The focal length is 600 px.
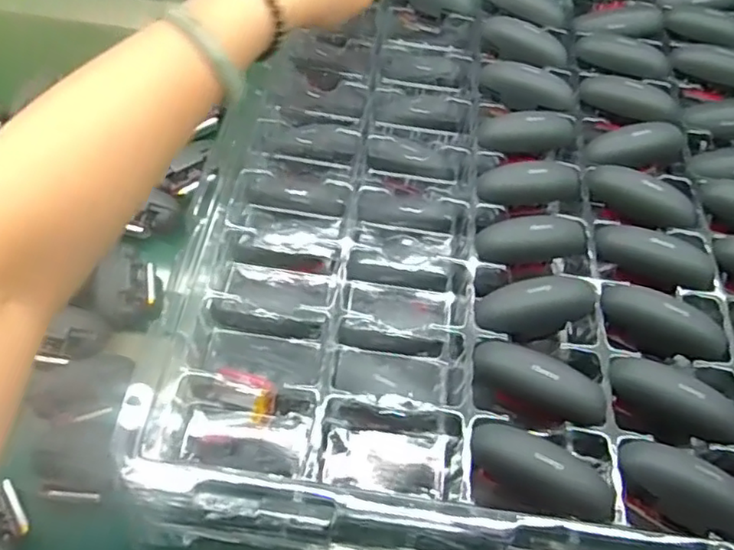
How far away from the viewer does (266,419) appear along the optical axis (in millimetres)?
321

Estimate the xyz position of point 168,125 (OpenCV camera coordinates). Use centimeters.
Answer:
(-10.0, -7.6, 30.2)

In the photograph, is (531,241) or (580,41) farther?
(580,41)

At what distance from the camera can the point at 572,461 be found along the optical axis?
0.285m

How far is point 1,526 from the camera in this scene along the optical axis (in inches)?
13.70

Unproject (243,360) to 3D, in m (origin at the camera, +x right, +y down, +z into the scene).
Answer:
(-0.072, 0.049, 0.353)

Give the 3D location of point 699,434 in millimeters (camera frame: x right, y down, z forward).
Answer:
(168, 80, 308)

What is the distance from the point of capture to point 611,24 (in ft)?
1.482

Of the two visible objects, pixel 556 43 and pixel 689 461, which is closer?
pixel 689 461

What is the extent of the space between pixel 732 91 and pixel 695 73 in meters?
0.029

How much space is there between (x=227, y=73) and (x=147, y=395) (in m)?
0.173

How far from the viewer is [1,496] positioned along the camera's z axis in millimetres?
352

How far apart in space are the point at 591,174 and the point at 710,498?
197 millimetres

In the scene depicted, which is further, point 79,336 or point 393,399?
point 79,336

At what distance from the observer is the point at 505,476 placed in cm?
29.5

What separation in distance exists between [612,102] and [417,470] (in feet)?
0.919

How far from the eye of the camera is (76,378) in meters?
0.397

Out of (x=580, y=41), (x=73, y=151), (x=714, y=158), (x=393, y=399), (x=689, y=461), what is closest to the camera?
(x=73, y=151)

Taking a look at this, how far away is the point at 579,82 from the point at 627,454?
26.3cm

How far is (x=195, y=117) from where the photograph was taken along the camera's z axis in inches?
12.58

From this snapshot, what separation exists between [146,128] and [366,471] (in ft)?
0.658

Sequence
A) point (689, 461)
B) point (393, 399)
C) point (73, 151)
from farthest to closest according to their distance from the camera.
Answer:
point (393, 399) → point (689, 461) → point (73, 151)

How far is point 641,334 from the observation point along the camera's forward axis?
0.337 m
